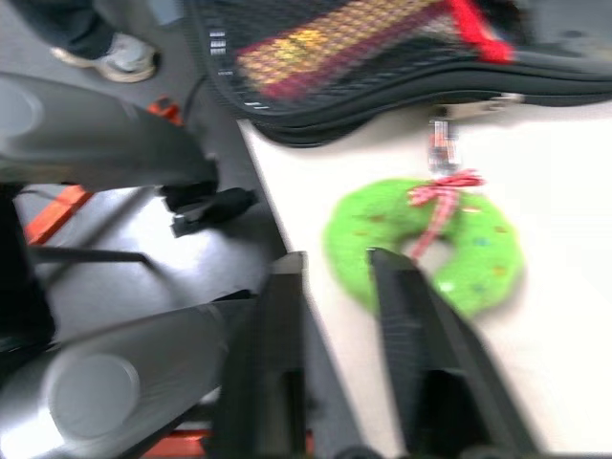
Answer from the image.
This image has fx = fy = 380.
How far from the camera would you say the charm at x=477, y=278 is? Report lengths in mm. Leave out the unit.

145

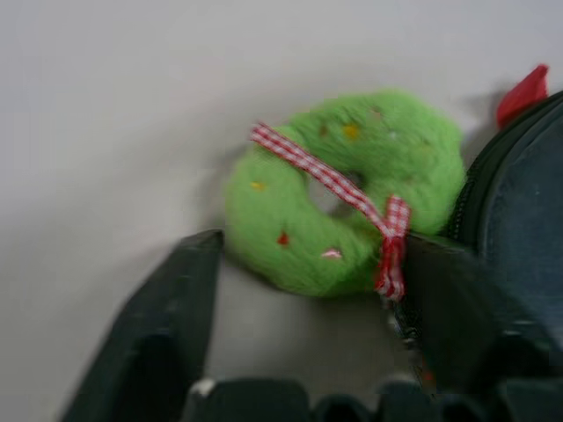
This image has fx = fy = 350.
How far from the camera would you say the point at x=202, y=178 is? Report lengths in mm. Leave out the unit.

109

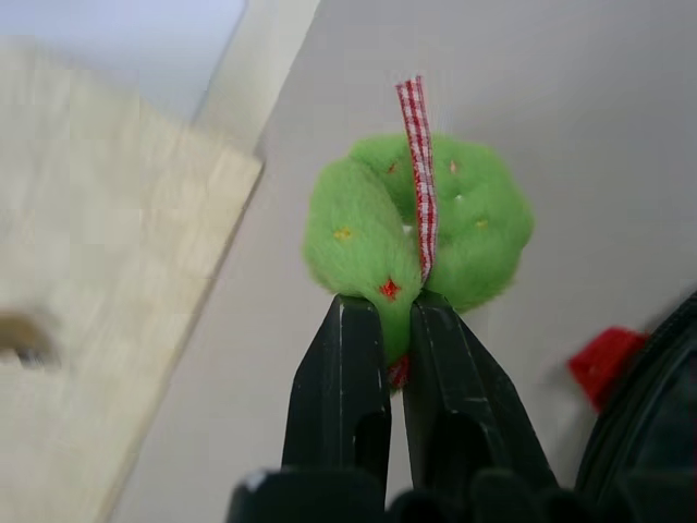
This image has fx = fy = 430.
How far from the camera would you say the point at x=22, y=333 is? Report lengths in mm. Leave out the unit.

230

